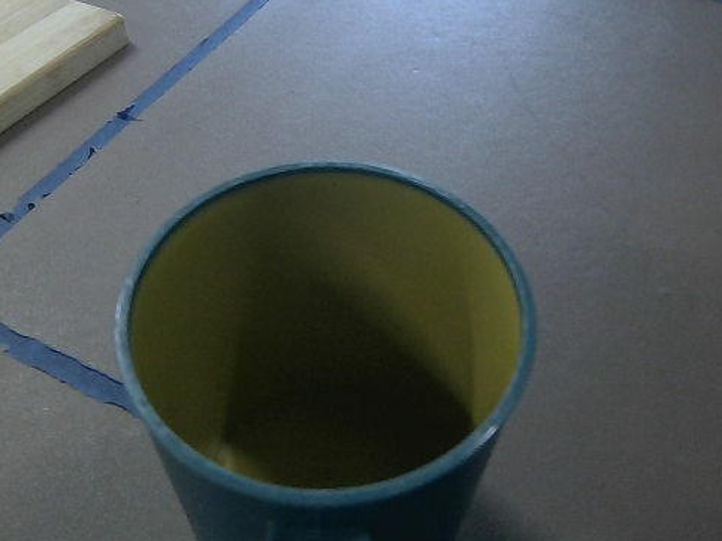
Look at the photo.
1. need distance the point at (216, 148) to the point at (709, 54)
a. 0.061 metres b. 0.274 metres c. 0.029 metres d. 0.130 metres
b
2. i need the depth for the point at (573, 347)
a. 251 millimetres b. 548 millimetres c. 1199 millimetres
a
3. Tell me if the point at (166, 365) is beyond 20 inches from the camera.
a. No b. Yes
a
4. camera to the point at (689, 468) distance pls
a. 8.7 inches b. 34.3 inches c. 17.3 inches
a
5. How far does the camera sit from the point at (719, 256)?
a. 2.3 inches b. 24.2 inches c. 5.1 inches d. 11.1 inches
d
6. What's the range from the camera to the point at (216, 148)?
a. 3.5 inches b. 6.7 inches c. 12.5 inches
c
